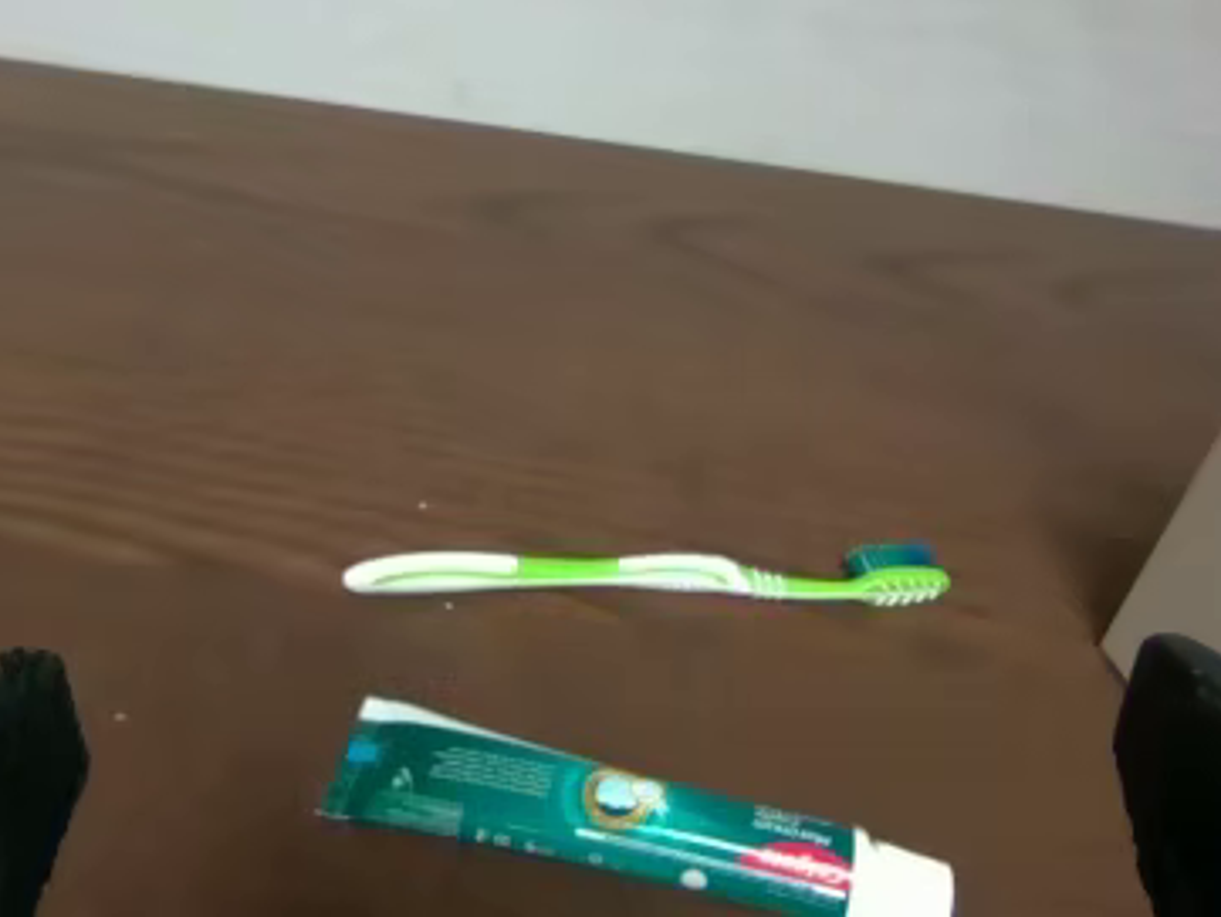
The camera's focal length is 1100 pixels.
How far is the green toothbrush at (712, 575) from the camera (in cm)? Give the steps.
True size ≈ 18.8 cm
Endpoints: (346, 575), (945, 575)
Apparent size = 945 − 346 = 599 px
Distance from the camera = focal length × true size ÷ apparent size = 1100 × 18.8 ÷ 599 = 34.5 cm
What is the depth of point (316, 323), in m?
0.43
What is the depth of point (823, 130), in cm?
60.4
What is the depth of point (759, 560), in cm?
35.2
